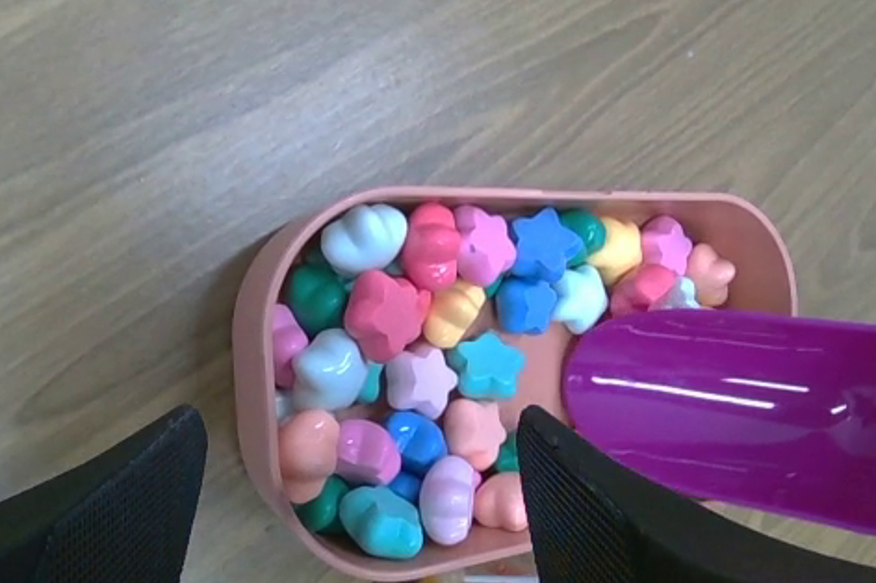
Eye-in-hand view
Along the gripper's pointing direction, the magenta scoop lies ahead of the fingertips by 0.026 m.
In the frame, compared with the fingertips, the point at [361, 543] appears lower.
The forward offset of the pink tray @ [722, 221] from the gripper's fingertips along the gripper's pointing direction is 0.106 m.
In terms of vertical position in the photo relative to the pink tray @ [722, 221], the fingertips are further down.
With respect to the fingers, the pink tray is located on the right.
